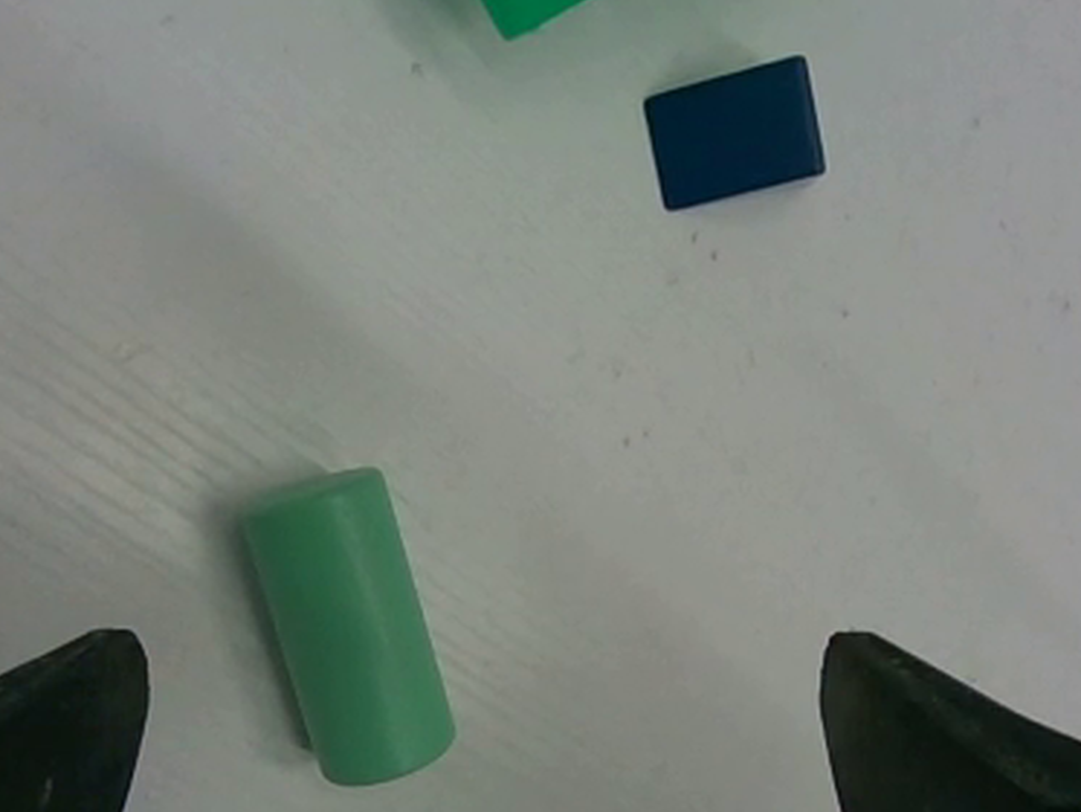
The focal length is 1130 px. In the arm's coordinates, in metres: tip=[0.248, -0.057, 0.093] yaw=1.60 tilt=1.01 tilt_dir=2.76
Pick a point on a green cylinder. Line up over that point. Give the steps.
Green cylinder: at (346, 624)
Going straight down, the gripper lands at: (231, 666)
Error right in the picture ~ 0.014 m
Error up in the picture ~ 0.010 m
Picture right, in the arm's axes = (cos(yaw), sin(yaw)) = (cos(1.60), sin(1.60)) = (-0.029, 1.000)
Picture up, in the arm's axes = (-sin(yaw), cos(yaw)) = (-1.000, -0.029)
Move = error right * picture right + error up * picture up = 0.014 * (-0.029, 1.000) + 0.010 * (-1.000, -0.029) = (-0.010, 0.014) m
New position = tip + move = (0.248, -0.057) + (-0.010, 0.014) = (0.238, -0.043) m
Distance to move = sqrt((-0.010)**2 + 0.014**2) = 0.017 m
Lined up already (within 0.02 m)? 0.017 < 0.02, so yes
